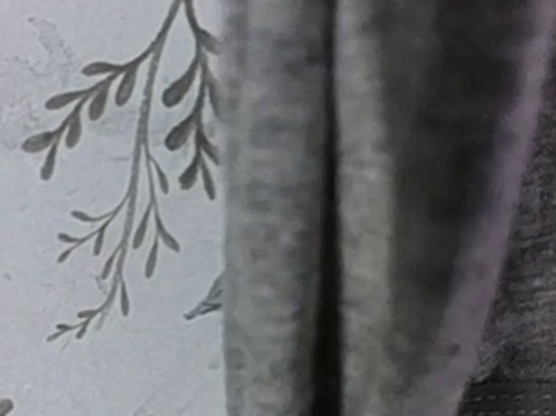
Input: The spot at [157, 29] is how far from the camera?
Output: Around 100 millimeters.
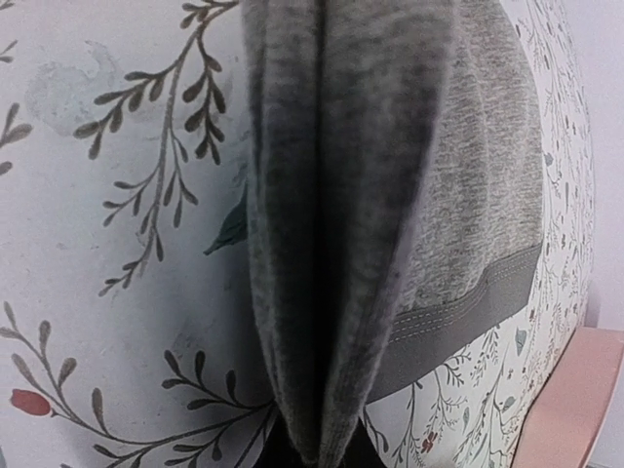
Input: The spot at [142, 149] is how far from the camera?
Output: Around 67 millimeters.
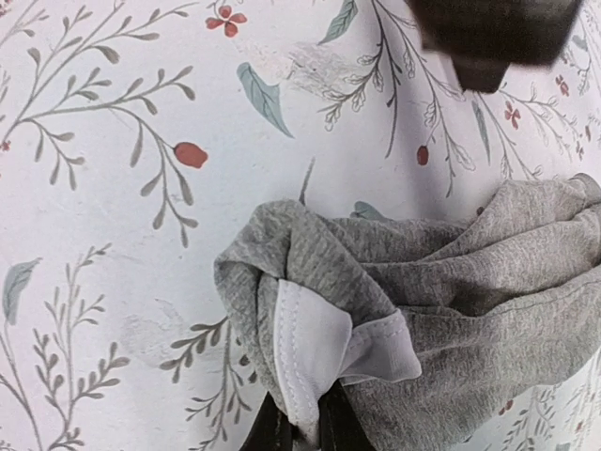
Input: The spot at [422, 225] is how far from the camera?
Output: Around 109 millimeters.
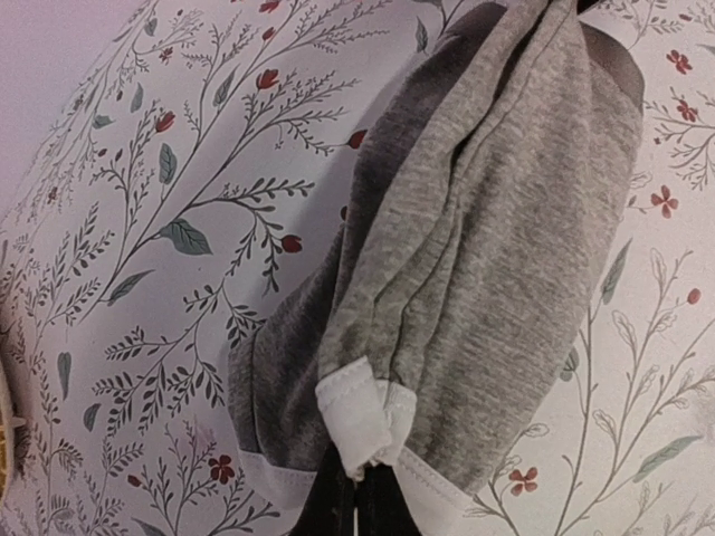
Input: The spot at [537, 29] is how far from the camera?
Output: Around 104 millimeters.
